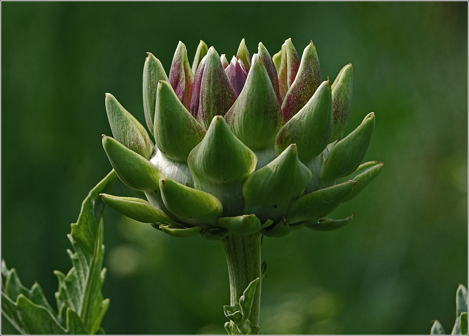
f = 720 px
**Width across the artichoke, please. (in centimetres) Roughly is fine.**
10 cm

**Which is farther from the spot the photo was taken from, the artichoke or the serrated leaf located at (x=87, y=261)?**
the serrated leaf

